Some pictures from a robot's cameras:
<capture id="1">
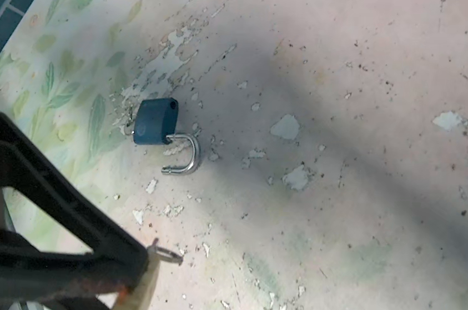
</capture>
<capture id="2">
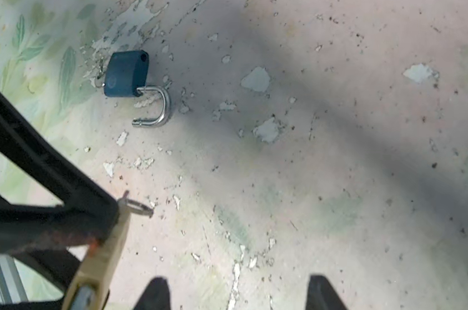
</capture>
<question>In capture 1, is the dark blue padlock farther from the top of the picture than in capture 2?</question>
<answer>yes</answer>
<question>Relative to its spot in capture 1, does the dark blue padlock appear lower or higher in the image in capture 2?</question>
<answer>higher</answer>
